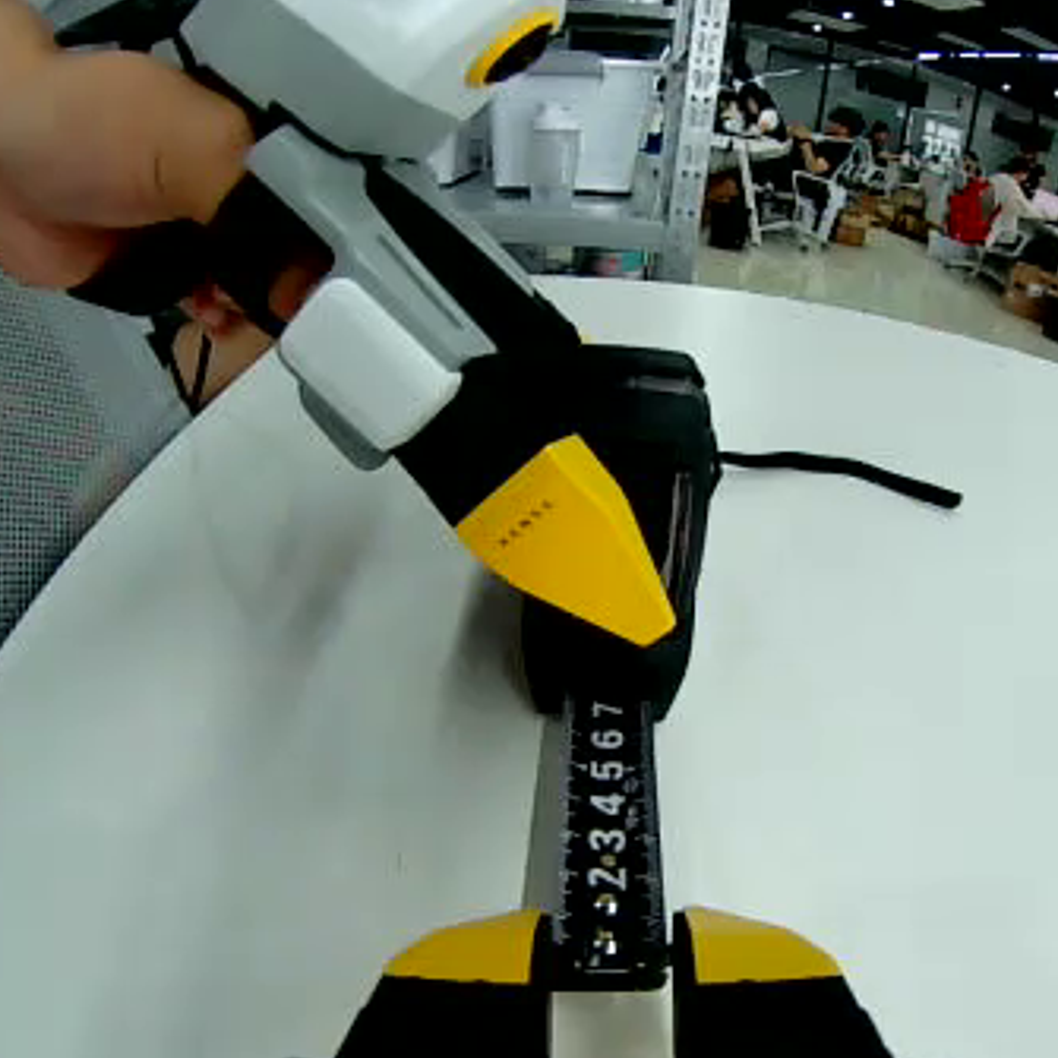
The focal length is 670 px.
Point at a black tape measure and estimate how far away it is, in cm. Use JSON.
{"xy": [614, 936], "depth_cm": 11.5}
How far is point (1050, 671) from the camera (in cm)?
20.8
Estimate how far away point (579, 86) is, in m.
0.861
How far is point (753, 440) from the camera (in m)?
0.304
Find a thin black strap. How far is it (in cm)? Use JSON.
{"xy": [930, 494], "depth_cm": 27.7}
